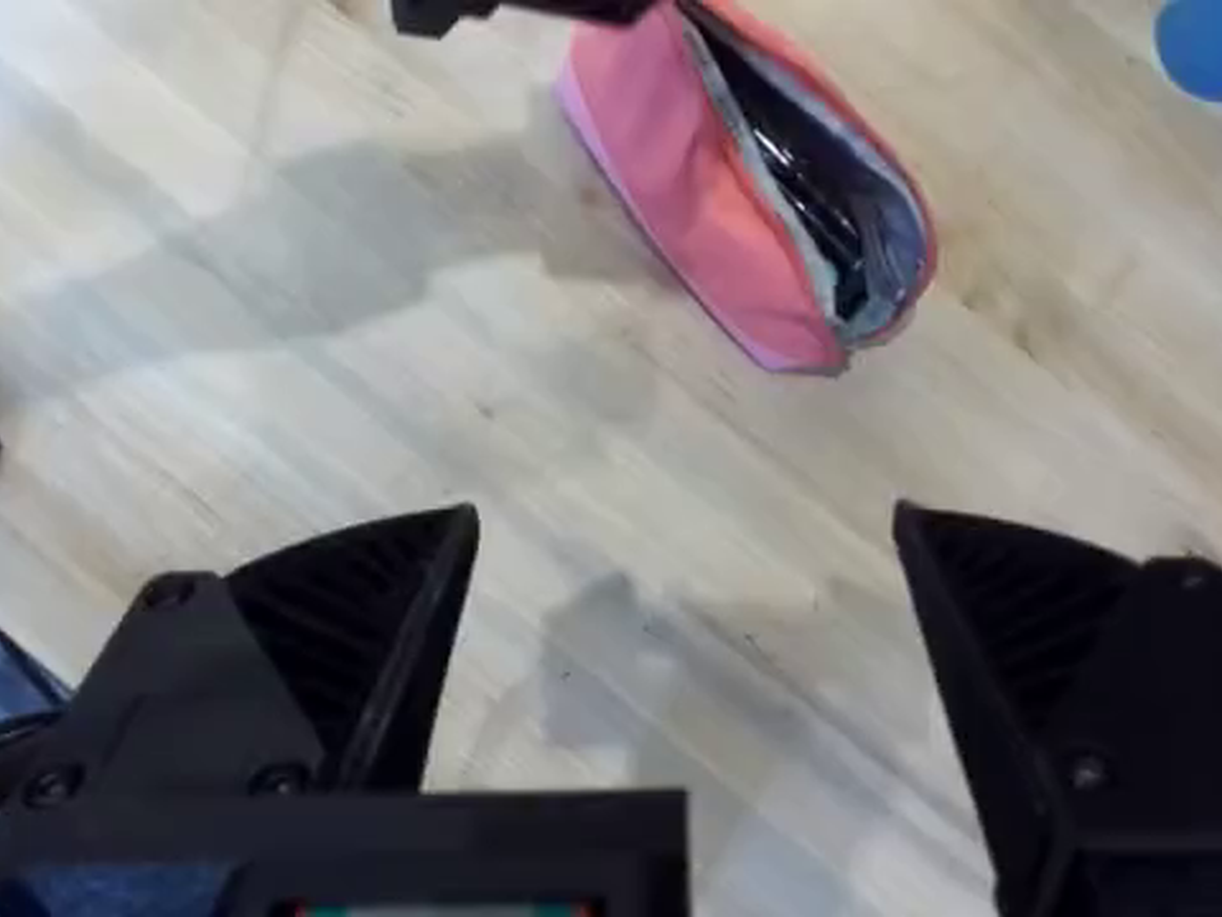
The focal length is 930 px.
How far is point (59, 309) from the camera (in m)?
0.490
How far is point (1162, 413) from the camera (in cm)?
51.5
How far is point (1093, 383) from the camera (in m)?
0.514
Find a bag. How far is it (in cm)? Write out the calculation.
Location: (772, 194)
Endpoints: (658, 242), (840, 95)
Apparent span = √((840 − 658)² + (242 − 95)²) = 234 px
Actual span ≈ 11.3 cm
Depth = focal length × actual span / apparent span = 930 × 11.3 / 234 = 44.9 cm
